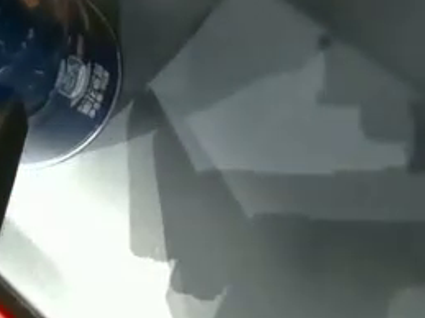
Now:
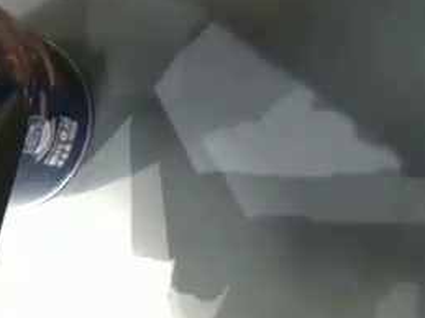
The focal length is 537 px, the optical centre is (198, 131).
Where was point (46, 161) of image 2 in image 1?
[80, 108]
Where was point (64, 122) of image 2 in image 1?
[98, 69]
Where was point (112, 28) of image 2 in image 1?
out of view
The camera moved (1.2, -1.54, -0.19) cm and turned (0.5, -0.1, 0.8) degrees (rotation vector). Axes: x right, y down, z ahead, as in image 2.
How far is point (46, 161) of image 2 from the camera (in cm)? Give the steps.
Same point in image 1: (80, 108)
Lens distortion: small
Without the rotation = (80, 108) rotated by (-0.5, 0.1, -0.8) degrees = (81, 114)
Parallax in y = 114 − 161 = -47 px
Pixels from centre = 114 − 131 = -17 px
Depth = (focal length × move down − pixels from centre × move ahead) ÷ parallax = (537 × (-1.54) − (-17) × (-0.19)) ÷ (-47) = (-826.98 − 3.23) ÷ (-47) = -830.21 ÷ (-47) = 17.7 cm
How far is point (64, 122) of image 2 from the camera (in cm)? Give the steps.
Same point in image 1: (98, 69)
Lens distortion: small
Without the rotation = (98, 69) rotated by (-0.5, 0.1, -0.8) degrees = (98, 75)
Parallax in y = 75 − 122 = -47 px
Pixels from centre = 75 − 131 = -56 px
Depth = (focal length × move down − pixels from centre × move ahead) ÷ parallax = (537 × (-1.54) − (-56) × (-0.19)) ÷ (-47) = (-826.98 − 10.64) ÷ (-47) = -837.62 ÷ (-47) = 17.8 cm
